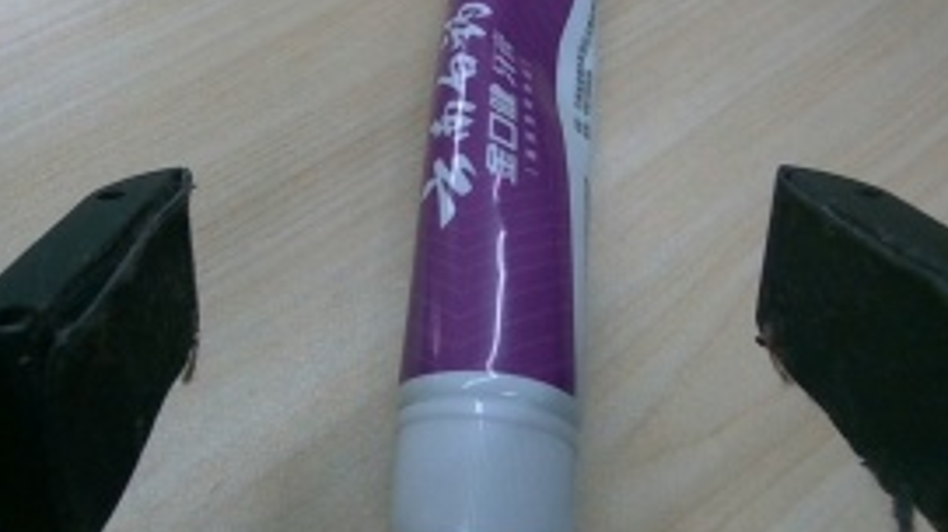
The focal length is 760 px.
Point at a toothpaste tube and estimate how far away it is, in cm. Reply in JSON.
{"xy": [501, 194], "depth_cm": 13.2}
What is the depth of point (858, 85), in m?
0.185
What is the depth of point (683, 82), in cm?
18.3
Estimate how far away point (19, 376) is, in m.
0.062
